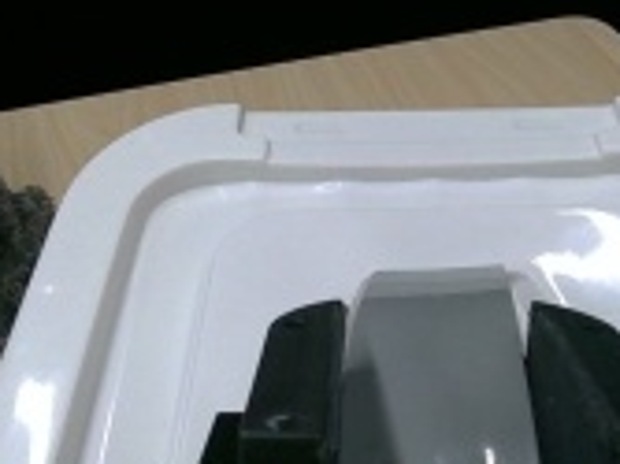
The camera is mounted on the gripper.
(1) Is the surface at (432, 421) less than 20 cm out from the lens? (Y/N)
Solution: Y
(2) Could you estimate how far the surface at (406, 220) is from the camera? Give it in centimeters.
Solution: 18.5 cm
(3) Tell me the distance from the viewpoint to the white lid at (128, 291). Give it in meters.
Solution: 0.174 m
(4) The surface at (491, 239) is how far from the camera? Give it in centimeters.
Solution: 18.1 cm
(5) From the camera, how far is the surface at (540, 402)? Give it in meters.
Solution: 0.089 m
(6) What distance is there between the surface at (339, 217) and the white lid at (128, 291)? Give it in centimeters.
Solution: 5.0 cm
